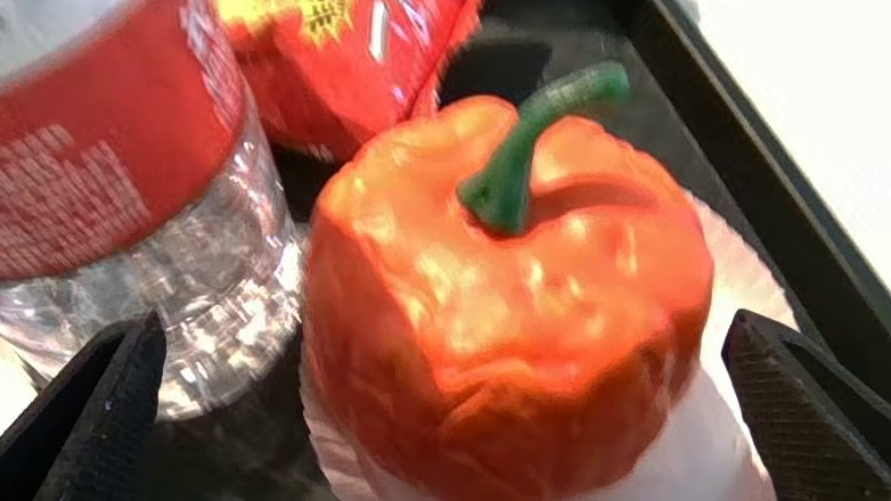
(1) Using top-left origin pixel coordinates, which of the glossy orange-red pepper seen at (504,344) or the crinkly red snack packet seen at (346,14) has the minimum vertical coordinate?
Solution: The crinkly red snack packet
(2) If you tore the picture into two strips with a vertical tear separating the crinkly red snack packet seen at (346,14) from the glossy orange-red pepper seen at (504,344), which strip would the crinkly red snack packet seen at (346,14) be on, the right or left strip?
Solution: Left
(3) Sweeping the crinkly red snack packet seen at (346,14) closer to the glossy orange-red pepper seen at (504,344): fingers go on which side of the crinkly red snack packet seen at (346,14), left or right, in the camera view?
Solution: Left
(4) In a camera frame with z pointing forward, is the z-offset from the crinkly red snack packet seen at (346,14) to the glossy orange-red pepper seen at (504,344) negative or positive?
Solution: Negative
